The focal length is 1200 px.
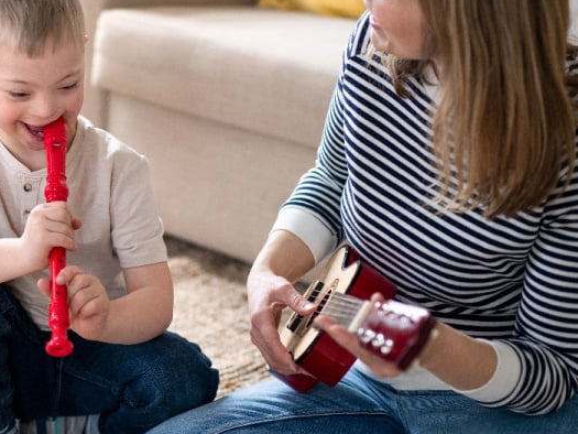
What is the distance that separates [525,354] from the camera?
1.18 m

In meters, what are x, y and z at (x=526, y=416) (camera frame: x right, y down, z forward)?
(0.24, 0.20, 1.22)

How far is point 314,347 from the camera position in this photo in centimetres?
126

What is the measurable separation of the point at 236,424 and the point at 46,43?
0.46 m

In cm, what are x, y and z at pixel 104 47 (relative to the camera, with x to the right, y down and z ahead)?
(-33, -31, 215)

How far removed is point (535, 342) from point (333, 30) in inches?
41.4

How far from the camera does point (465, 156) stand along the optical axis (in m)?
1.15

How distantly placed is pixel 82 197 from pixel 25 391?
26cm

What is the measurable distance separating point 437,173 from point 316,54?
0.73m

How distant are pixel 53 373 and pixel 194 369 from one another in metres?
0.17

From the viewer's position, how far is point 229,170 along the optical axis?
2.06 meters

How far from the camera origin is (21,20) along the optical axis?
1.27m

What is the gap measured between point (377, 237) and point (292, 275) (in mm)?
112

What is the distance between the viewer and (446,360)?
1115mm

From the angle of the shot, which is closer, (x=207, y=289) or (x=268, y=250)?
(x=268, y=250)

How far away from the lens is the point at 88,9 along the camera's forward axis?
220 cm

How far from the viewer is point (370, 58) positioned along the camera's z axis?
1292 mm

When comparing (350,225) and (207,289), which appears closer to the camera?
(350,225)

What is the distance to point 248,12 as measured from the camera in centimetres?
226

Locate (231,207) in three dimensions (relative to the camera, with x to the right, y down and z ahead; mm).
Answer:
(-99, -16, 2072)
